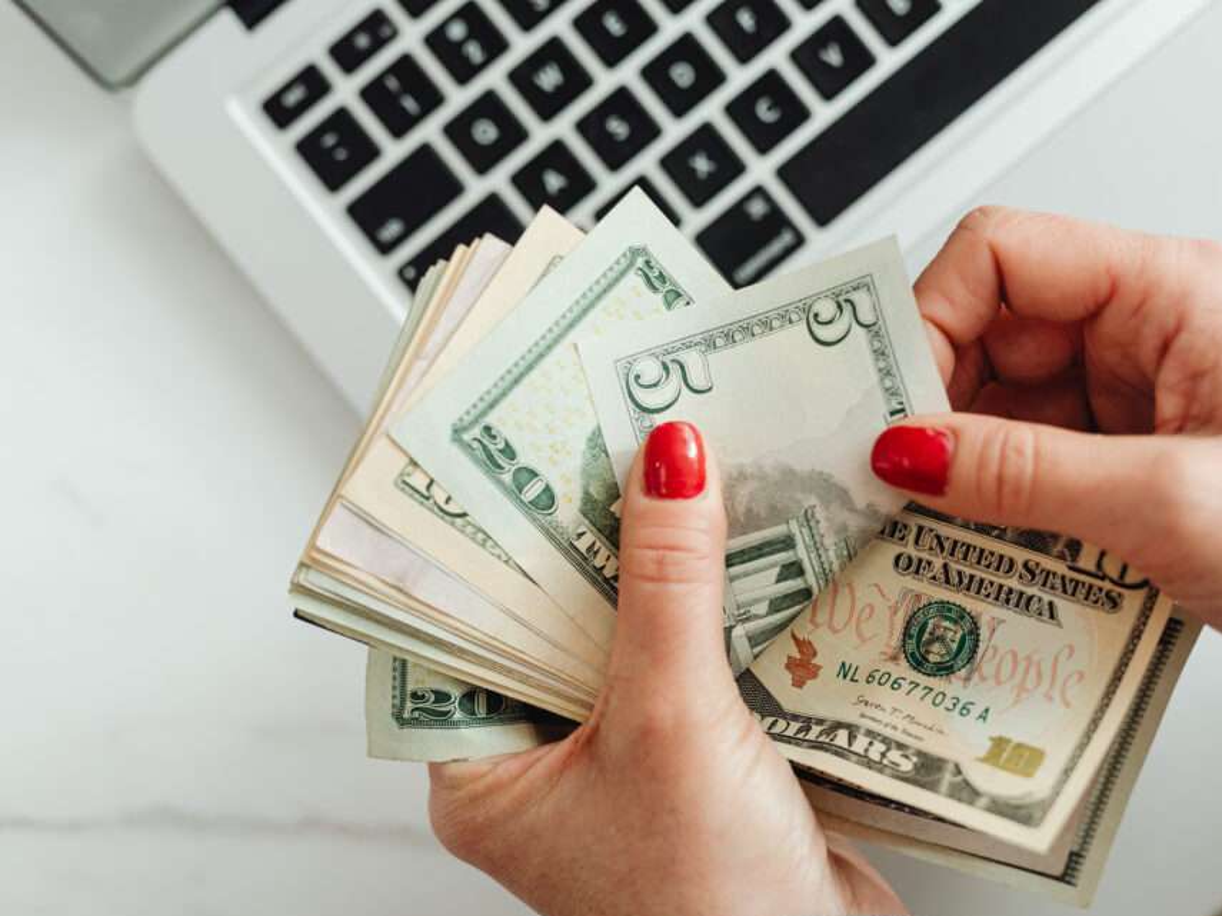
distance from camera to the spot at pixel column 1094, row 83?
[1] 36 centimetres
[2] 20 centimetres
1

Determine the distance from the fan of dollar bills at pixel column 816, row 550 to the spot at pixel column 1178, row 387.
[1] 5 centimetres
[2] 12 centimetres
[3] 8 centimetres
[4] 3 centimetres
3

Please report the distance between the lens and the fan of dollar bills at pixel column 816, row 550.
[1] 61 centimetres
[2] 34 centimetres
2

Compute the depth of the spot at pixel column 379, row 226 in camera coordinates.
[1] 36 centimetres
[2] 23 centimetres
1

How far is the spot at pixel column 1178, row 387 from where the picture was taken?
[1] 33 centimetres
[2] 3 centimetres
[3] 7 centimetres
[4] 16 centimetres
1

Tell me the distance between the spot at pixel column 1094, row 83 and the spot at pixel column 379, row 226.
[1] 10 centimetres
[2] 4 centimetres
[3] 16 centimetres
[4] 6 centimetres
3

What is the depth value of the spot at pixel column 819, row 419?
[1] 23 centimetres
[2] 34 centimetres
2

